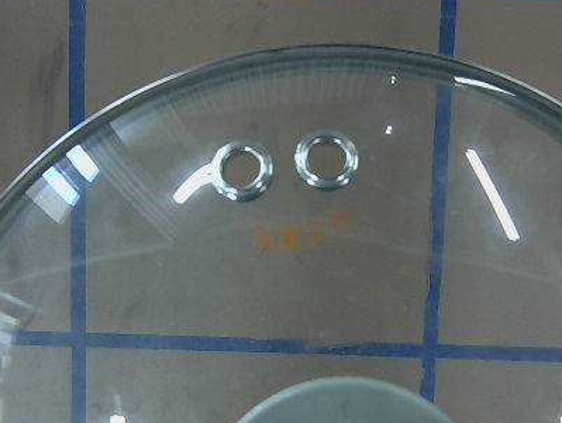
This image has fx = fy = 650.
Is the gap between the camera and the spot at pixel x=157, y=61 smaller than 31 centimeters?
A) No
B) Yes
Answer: A)
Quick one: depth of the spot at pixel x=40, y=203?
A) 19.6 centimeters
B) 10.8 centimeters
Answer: A)
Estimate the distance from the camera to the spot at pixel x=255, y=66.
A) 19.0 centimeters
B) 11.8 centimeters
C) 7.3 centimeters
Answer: A)
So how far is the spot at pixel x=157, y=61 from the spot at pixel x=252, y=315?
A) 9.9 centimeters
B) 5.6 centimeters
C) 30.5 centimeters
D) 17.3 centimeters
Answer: D)
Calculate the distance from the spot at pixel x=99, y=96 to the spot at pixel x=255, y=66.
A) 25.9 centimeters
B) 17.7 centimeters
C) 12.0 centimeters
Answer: A)
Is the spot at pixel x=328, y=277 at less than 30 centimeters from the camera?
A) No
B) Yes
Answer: A)
